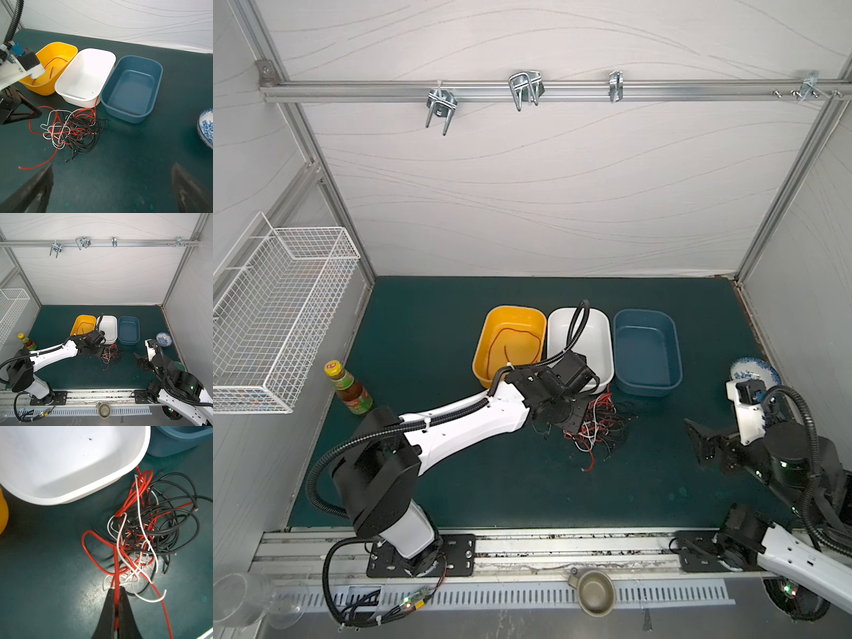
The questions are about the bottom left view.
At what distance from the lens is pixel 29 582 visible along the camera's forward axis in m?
0.186

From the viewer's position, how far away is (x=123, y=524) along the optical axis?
0.154 m

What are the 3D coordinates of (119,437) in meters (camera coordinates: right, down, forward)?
(0.021, -0.132, 0.173)

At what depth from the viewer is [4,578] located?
18.4cm

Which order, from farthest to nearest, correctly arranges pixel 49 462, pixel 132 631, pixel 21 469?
pixel 49 462, pixel 21 469, pixel 132 631

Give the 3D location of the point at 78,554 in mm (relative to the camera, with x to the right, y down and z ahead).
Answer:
(-43, 32, 190)

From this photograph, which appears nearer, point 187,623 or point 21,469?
point 21,469

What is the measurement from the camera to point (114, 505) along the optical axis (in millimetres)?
190

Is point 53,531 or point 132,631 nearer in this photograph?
point 132,631

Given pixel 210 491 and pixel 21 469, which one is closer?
pixel 21 469

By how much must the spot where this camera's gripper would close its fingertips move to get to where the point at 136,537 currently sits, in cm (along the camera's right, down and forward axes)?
(3.5, -4.2, 6.4)

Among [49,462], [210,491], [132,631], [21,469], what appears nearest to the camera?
[132,631]

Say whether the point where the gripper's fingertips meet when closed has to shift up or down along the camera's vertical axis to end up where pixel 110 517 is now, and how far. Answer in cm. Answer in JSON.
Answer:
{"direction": "up", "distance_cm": 7.0}

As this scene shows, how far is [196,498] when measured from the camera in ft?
0.602

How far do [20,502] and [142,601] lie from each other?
0.239 m

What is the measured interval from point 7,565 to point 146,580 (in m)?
0.212

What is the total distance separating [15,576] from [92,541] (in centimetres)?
11.9

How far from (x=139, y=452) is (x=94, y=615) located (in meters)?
0.224

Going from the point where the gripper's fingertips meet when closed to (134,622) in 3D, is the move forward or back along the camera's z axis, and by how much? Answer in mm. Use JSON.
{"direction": "back", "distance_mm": 29}

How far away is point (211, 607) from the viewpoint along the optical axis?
0.210m

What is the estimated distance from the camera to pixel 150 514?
16.2cm

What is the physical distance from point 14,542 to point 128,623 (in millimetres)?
189

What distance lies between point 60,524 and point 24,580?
92mm

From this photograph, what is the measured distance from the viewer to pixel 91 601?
0.194m

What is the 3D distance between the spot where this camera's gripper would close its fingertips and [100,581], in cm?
10.2

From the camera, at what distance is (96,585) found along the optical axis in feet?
0.635

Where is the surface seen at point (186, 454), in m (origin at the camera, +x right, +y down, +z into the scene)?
(0.140, -0.127, 0.195)
